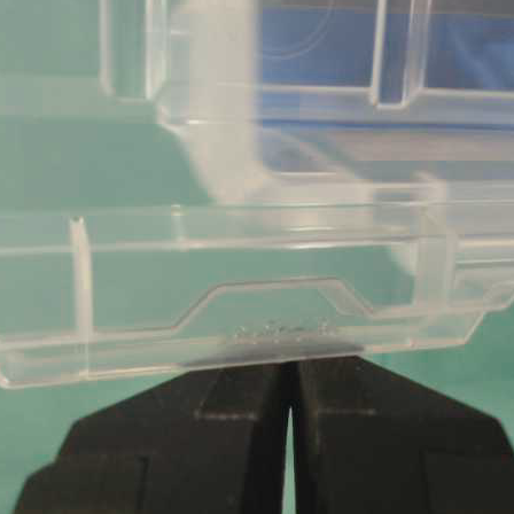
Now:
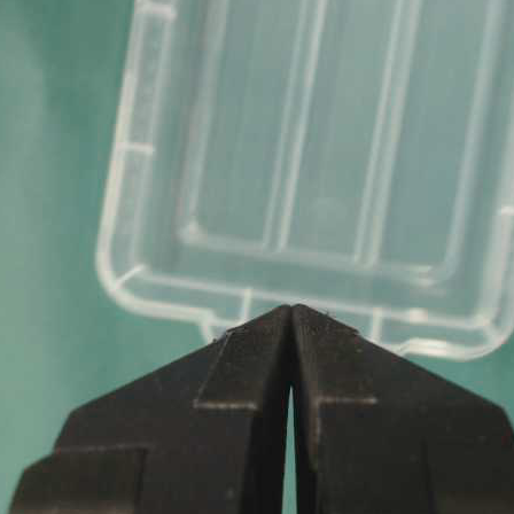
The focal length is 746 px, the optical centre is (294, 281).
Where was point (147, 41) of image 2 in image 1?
out of view
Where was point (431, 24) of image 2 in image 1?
out of view
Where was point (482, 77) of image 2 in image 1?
out of view
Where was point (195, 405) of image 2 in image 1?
on the gripper
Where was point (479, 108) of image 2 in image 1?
out of view
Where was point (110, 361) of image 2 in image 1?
out of view
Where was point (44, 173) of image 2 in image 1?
out of view
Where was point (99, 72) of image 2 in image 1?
out of view
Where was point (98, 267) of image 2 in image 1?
out of view
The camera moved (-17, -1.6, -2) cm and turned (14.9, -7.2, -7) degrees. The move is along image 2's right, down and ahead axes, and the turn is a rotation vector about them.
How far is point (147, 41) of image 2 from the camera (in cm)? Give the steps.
Same point in image 1: out of view, so can't triangulate
Estimated depth ≈ 32.0 cm
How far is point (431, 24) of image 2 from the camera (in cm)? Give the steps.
Same point in image 1: out of view, so can't triangulate
Estimated depth ≈ 32.6 cm
